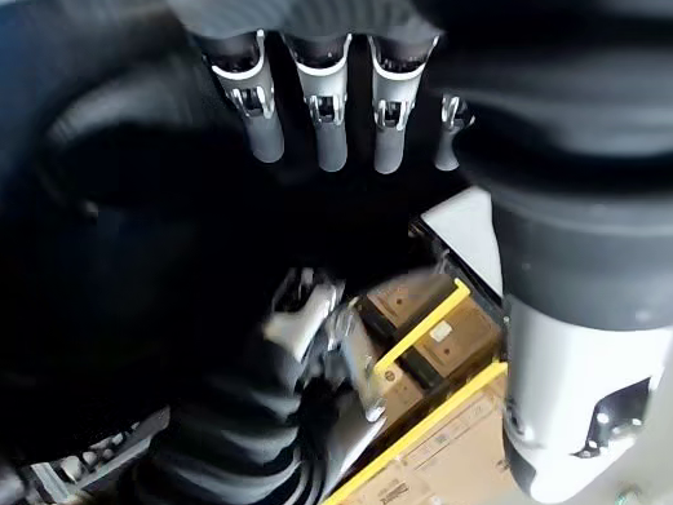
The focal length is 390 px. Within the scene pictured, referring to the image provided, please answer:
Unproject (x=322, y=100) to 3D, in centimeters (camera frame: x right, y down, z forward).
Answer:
(-0.5, -6.0, 15.6)

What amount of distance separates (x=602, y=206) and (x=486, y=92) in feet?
0.082

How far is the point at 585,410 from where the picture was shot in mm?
86

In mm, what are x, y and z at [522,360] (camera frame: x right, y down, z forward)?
(44, 26, 88)

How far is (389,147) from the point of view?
7.05 inches

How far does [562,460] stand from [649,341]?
0.166 feet

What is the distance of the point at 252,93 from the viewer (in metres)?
0.149

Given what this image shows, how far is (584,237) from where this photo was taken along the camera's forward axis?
0.200 feet

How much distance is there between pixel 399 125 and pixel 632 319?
0.123m

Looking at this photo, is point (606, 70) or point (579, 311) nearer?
point (606, 70)

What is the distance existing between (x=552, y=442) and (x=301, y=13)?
0.126 meters

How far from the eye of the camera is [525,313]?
0.267 feet

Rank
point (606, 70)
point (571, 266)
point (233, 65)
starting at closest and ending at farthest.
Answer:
1. point (606, 70)
2. point (571, 266)
3. point (233, 65)

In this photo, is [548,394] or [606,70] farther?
[548,394]

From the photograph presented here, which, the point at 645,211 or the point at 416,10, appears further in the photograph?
the point at 416,10

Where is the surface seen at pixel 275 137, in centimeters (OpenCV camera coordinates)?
(-2.6, -5.0, 17.6)

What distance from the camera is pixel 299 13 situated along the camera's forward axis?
0.099 metres

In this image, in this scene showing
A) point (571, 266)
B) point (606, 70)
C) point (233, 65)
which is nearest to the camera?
point (606, 70)

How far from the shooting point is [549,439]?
9.6 centimetres

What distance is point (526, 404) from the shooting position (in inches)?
3.75

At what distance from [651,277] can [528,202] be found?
0.025 metres

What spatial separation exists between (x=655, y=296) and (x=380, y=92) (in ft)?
0.386

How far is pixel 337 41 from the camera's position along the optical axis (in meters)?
0.129
